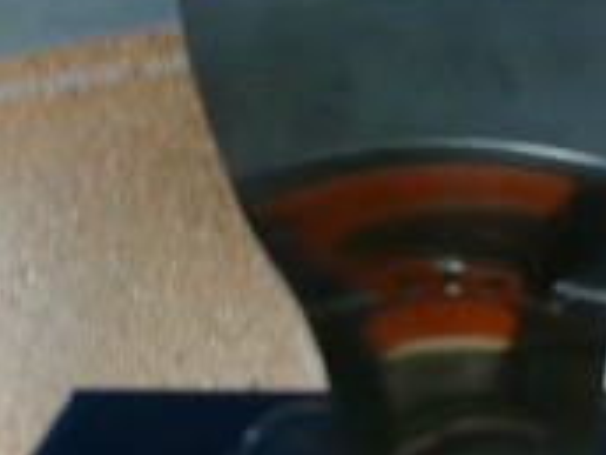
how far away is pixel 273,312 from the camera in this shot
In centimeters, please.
It's about 24.3 cm away.

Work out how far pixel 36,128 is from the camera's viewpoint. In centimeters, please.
23.9 cm, roughly.

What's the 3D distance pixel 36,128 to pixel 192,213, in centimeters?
They're about 3.8 cm apart.

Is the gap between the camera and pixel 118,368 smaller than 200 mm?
no

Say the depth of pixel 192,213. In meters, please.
The depth is 0.241 m.

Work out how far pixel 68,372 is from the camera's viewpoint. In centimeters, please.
I'd say 24.4 cm.

